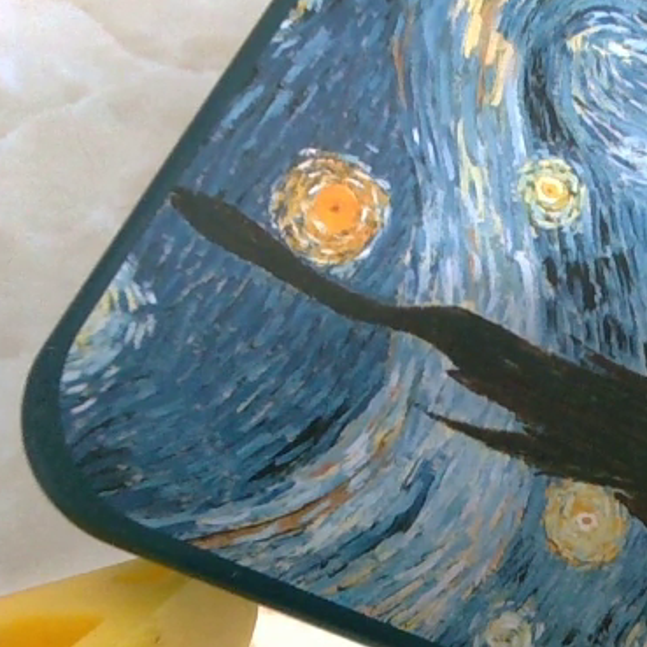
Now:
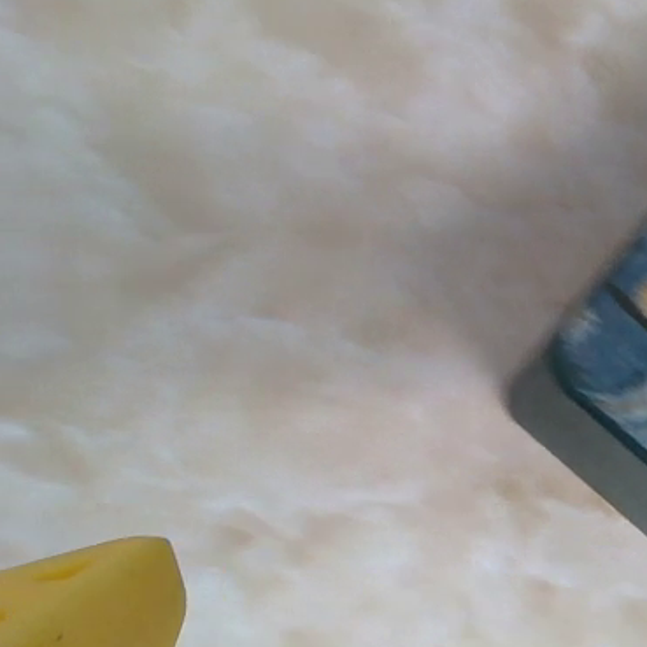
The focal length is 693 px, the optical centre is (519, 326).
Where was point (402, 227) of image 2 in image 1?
out of view
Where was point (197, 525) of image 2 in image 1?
out of view
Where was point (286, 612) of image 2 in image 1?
out of view
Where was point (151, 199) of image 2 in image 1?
out of view
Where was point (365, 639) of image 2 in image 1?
out of view
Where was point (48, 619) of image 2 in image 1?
on the gripper
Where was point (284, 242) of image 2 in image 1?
out of view
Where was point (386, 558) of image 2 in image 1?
out of view
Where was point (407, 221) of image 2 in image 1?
out of view
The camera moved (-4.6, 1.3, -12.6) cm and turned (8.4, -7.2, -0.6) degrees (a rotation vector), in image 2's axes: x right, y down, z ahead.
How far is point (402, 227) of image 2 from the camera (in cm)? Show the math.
Same point in image 1: out of view, so can't triangulate
Depth by eye: about 27.4 cm
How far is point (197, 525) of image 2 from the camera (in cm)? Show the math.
Same point in image 1: out of view, so can't triangulate
Depth by eye: about 22.9 cm
